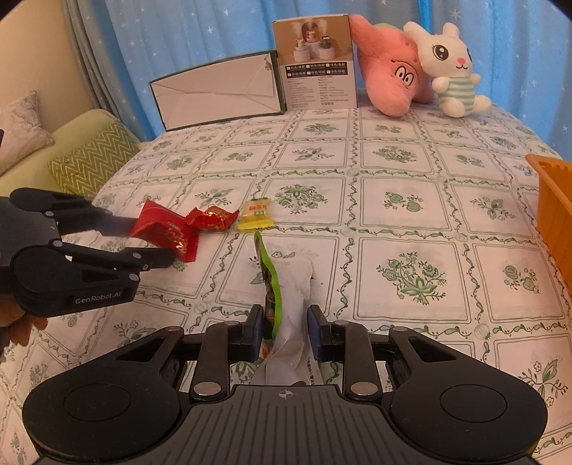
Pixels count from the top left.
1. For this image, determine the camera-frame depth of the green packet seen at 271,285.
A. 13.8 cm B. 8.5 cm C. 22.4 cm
A
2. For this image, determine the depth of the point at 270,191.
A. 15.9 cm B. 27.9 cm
B
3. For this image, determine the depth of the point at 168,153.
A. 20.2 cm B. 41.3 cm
B
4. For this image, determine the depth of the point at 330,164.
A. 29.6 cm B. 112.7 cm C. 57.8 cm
A
